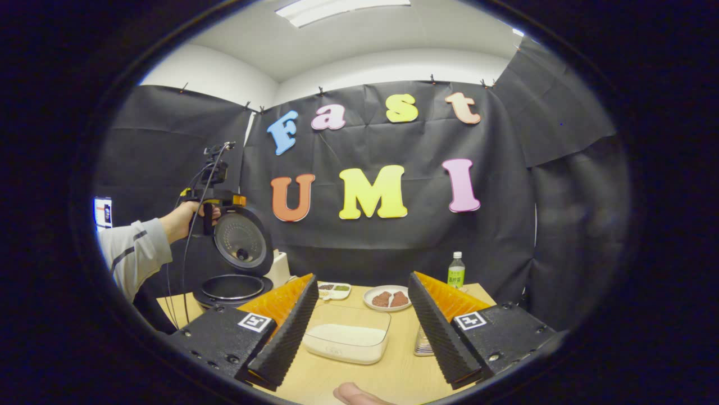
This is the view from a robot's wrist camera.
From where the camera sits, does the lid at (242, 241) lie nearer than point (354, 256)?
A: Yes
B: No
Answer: A
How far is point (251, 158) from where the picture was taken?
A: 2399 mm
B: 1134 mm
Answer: B
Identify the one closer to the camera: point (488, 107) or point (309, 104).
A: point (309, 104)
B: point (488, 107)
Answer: B
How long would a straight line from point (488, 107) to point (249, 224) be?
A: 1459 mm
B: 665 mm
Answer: A
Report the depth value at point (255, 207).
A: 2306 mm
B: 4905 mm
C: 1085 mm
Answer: C
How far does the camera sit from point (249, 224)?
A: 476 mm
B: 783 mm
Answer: A
